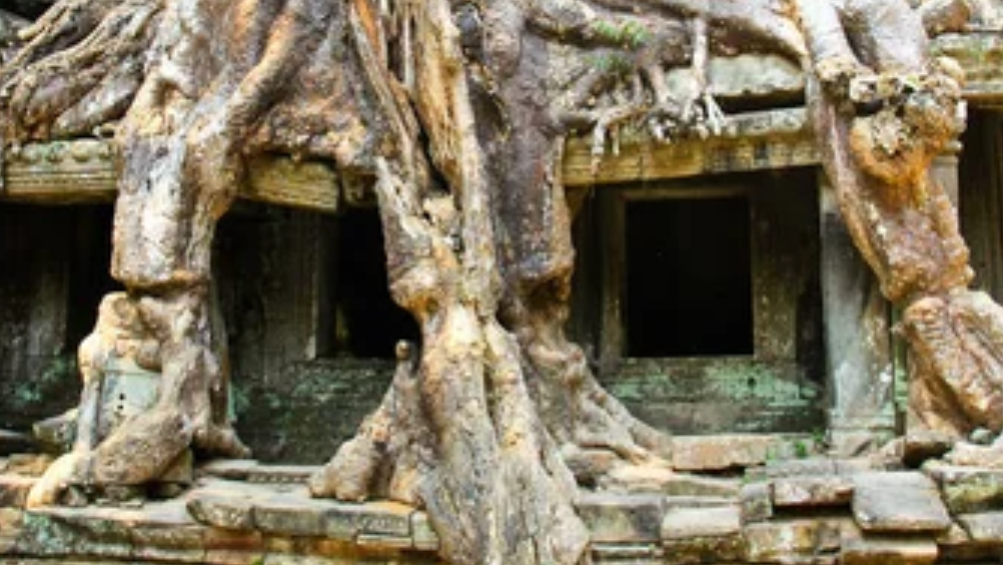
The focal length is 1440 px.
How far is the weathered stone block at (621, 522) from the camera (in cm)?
547.3
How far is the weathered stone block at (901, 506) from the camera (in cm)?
496.9
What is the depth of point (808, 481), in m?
5.094
